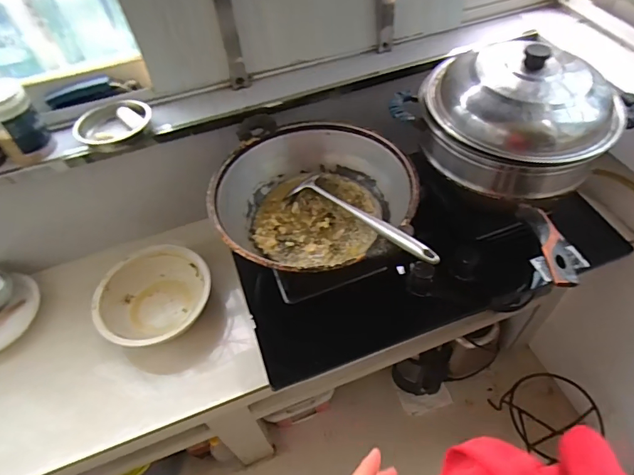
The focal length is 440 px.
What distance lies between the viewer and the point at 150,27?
2.632 ft

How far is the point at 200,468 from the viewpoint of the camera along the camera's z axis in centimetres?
130.2

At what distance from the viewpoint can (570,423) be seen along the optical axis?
1.252 meters

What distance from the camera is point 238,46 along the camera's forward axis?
86.1cm

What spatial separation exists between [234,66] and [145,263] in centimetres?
44.2

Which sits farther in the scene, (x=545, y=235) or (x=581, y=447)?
(x=545, y=235)

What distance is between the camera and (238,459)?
128.6cm

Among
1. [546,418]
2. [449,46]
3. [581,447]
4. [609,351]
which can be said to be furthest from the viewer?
[546,418]

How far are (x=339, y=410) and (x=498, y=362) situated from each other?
57.0 centimetres

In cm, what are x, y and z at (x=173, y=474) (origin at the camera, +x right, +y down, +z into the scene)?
(-41.6, 68.9, 129.5)

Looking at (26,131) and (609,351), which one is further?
(609,351)

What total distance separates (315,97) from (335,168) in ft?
0.643

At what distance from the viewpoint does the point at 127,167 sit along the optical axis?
3.300ft

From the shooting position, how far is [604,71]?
0.896 m

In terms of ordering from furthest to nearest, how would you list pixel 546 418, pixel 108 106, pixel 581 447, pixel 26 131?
pixel 546 418 > pixel 108 106 > pixel 26 131 > pixel 581 447

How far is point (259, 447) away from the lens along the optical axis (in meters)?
1.317

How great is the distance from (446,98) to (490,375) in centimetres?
102.0

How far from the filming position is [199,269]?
0.929m

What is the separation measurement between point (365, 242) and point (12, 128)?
628 mm

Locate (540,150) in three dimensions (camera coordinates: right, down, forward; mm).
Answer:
(366, -143, 706)

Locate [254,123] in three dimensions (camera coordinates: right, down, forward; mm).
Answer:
(-121, -221, 857)

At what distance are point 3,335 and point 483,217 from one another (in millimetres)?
1036

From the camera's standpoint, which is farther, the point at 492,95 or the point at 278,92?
the point at 278,92
